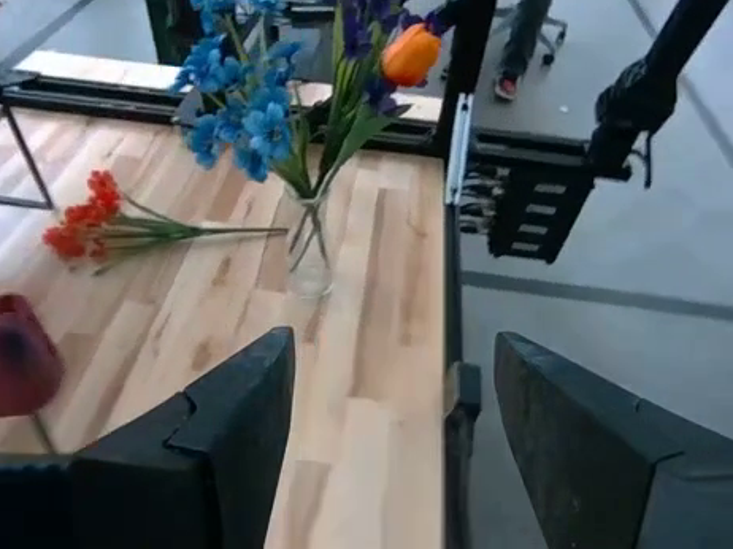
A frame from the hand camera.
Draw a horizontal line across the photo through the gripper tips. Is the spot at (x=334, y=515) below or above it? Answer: below
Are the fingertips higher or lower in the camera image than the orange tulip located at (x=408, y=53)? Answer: lower
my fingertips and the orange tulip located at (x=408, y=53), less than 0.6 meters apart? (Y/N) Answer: Y
